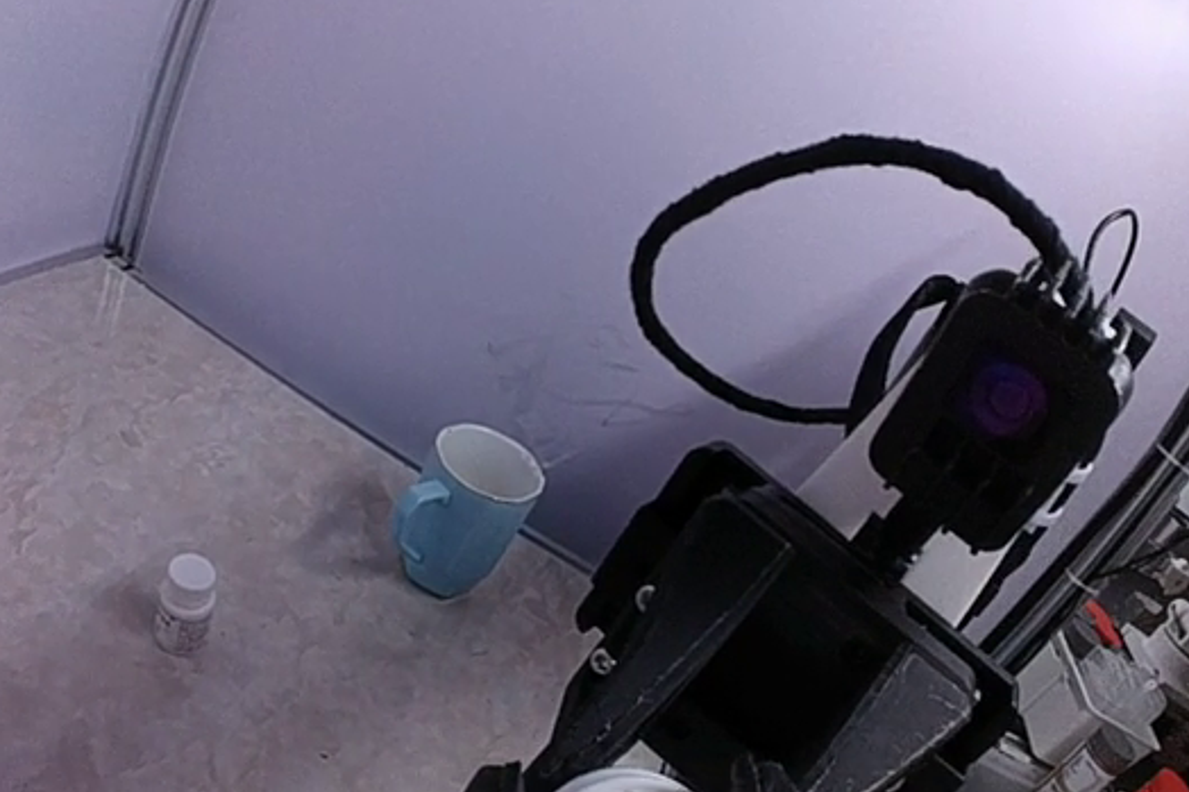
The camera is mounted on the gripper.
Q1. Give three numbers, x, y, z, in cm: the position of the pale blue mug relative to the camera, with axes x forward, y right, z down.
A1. (52.5, -9.9, 7.5)

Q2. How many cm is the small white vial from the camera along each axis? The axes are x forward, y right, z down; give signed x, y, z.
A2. (39.8, -24.2, 11.2)

